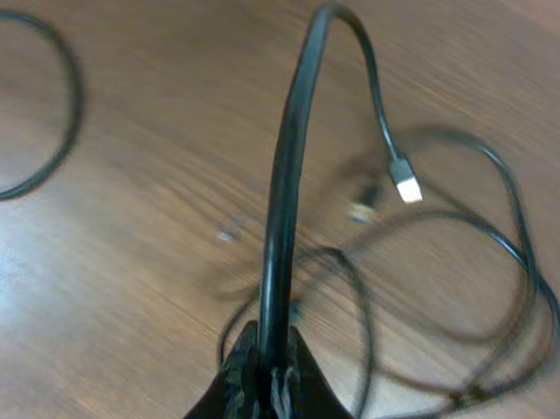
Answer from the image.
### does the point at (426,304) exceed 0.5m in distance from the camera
no

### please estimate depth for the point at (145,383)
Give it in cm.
29.1cm

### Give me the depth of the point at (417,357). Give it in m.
0.284m

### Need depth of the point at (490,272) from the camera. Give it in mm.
286mm

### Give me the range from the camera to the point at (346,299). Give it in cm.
29.0cm

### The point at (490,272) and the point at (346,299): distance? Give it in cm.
11.0cm

